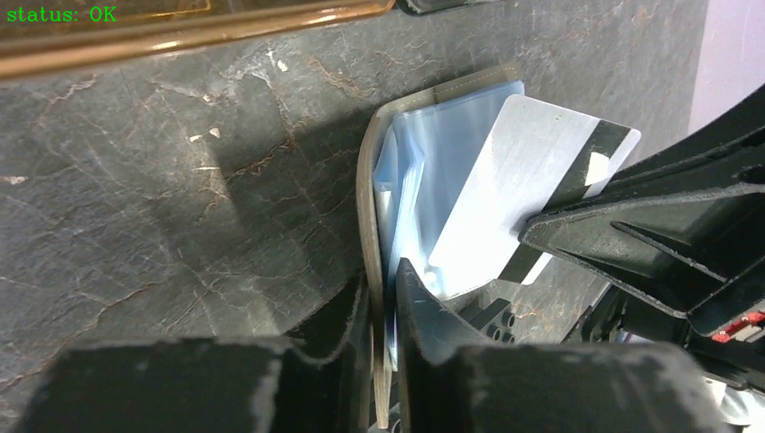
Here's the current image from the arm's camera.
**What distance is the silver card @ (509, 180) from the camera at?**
Approx. 15.6 centimeters

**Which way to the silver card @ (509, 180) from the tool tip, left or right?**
Right

